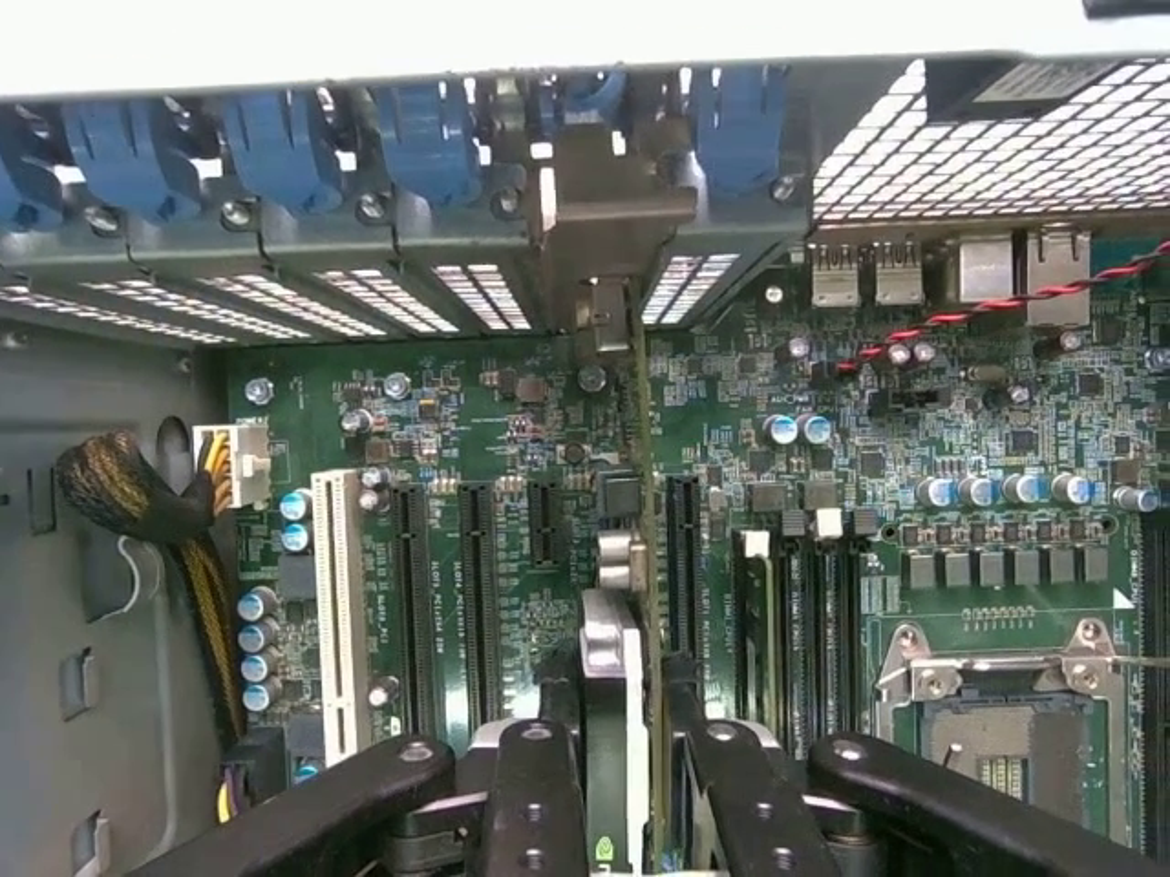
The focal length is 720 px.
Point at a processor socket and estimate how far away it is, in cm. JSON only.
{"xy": [997, 704], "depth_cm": 21.7}
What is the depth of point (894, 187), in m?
0.155
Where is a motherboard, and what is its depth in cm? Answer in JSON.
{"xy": [459, 421], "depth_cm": 21.7}
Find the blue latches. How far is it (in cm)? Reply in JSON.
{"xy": [276, 139], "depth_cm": 9.2}
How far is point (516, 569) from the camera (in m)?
0.218
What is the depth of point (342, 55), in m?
0.066
